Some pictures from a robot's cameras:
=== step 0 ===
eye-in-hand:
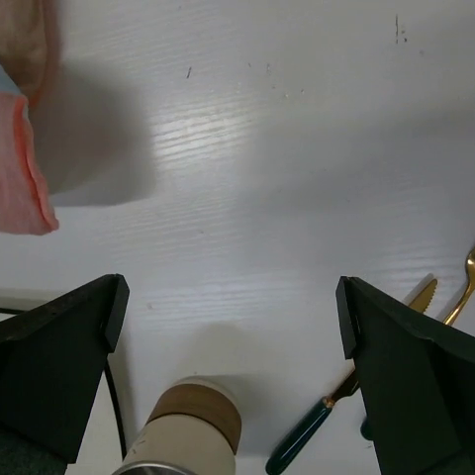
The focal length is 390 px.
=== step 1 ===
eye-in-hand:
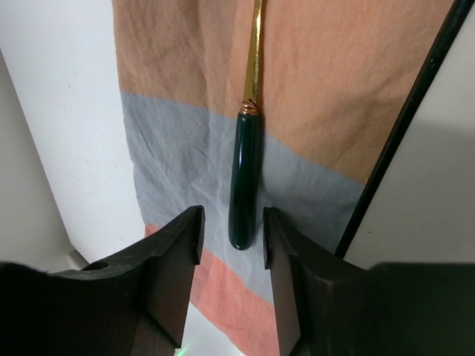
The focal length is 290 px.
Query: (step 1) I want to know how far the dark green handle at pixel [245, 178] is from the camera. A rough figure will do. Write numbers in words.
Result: fourteen centimetres
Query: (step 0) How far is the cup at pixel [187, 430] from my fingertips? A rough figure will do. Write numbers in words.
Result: fourteen centimetres
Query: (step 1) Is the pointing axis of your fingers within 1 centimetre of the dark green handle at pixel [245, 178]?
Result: nope
